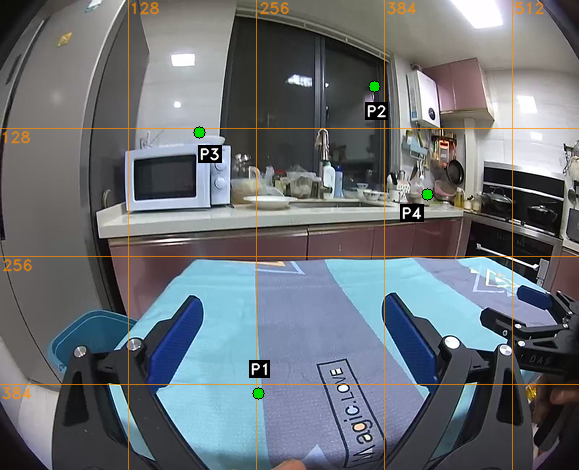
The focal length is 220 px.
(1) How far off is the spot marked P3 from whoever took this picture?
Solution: 44.3 in
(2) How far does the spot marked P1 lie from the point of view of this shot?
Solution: 7.7 in
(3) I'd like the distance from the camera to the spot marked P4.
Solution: 59.7 in
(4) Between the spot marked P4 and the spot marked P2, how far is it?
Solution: 45.4 in
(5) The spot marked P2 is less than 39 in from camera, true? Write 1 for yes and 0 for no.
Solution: 0
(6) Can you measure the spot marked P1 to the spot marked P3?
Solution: 51.0 in
